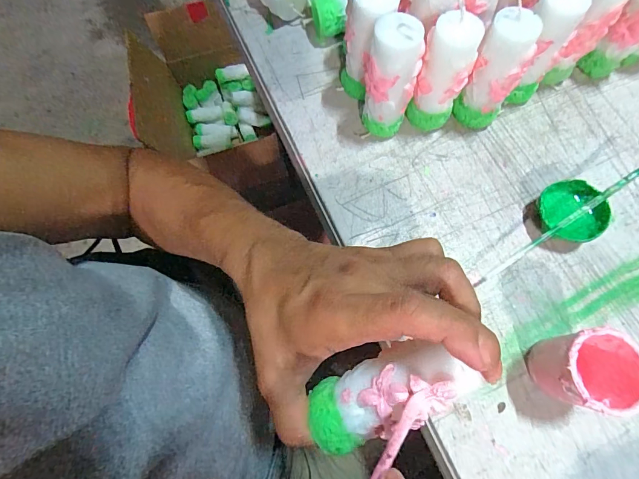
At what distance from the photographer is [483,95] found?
11.96 inches

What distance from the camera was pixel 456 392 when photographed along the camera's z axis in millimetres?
191

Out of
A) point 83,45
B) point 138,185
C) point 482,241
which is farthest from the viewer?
point 83,45

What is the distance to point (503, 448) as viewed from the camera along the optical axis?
0.266m

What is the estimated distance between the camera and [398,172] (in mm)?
336

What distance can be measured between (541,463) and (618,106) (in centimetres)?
34.8

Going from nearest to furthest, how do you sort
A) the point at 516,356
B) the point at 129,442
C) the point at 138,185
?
the point at 129,442 → the point at 516,356 → the point at 138,185

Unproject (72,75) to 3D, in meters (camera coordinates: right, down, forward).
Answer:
(-0.978, -0.660, 1.490)

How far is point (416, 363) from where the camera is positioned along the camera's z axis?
204 mm

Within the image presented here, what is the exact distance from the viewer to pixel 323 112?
0.361 meters

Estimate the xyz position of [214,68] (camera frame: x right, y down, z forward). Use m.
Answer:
(-0.341, -0.570, 1.199)

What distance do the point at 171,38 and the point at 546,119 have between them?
118.2cm

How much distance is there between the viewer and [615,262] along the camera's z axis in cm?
30.0

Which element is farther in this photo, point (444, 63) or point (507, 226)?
point (507, 226)

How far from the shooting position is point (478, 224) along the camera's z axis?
31.6 centimetres

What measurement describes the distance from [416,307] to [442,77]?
0.692ft

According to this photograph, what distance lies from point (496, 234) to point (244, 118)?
1067mm

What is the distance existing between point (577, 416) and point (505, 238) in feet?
0.470

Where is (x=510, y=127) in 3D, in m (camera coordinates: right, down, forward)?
(0.194, -0.114, 0.347)

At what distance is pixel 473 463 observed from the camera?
265 millimetres

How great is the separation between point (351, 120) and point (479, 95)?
0.395 feet

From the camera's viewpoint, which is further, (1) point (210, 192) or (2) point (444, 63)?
(1) point (210, 192)
